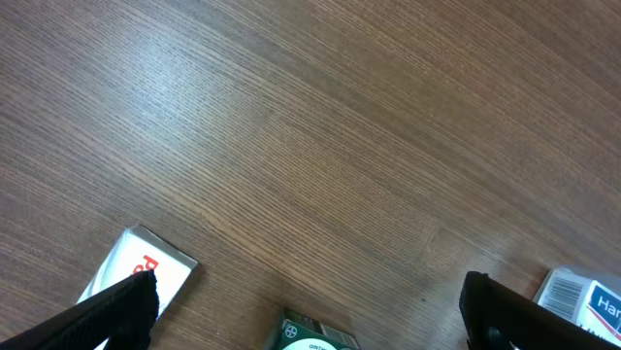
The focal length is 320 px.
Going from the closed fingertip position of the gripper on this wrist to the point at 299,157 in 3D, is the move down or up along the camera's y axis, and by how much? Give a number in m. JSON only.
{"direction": "up", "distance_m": 0.048}

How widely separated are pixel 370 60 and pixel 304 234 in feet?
0.481

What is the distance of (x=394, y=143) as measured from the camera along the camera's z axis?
0.253m

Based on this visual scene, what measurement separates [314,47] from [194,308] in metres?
0.217

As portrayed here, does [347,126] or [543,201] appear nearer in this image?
[347,126]

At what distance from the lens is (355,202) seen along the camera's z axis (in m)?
0.248

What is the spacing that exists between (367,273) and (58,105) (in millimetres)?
257

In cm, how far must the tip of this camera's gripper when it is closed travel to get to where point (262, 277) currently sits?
15.2

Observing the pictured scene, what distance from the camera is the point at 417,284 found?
0.254m

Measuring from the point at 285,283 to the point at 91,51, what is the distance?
0.219 metres

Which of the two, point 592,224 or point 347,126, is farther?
point 592,224

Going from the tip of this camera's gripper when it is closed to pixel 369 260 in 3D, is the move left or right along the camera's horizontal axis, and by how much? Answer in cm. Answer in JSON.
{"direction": "right", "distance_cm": 4.6}

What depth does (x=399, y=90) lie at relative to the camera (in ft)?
0.833

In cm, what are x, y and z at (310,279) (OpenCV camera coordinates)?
(0.0, 7.9, 24.2)

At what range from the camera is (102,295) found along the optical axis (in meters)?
0.075

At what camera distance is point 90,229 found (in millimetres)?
220

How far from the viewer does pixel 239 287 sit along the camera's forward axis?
0.234 meters

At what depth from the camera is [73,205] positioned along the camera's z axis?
219 mm

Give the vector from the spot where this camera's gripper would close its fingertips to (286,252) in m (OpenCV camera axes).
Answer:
(-0.018, 0.024, 0.144)

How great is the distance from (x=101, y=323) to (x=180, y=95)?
190 mm

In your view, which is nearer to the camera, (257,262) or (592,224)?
(257,262)

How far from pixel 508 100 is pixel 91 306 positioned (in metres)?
0.309

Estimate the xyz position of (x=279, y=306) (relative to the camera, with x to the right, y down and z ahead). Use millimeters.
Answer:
(-24, 99, 238)

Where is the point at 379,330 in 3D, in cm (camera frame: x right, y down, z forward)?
(5.4, 12.2, 24.9)

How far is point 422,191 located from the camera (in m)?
0.255
